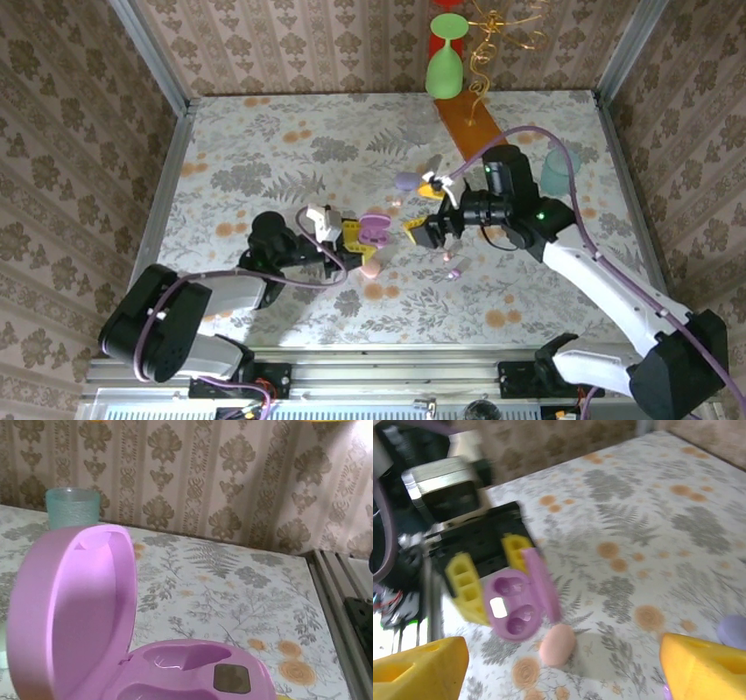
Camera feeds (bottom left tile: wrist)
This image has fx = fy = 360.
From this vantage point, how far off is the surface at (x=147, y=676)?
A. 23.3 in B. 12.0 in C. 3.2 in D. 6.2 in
C.
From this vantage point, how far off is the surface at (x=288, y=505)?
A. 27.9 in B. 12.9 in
A.
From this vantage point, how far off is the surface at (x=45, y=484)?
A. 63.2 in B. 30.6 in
B.
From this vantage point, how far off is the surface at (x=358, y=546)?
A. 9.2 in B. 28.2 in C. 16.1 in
B.
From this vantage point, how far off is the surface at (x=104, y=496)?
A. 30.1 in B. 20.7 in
A.
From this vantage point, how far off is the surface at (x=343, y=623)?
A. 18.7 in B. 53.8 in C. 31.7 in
A.
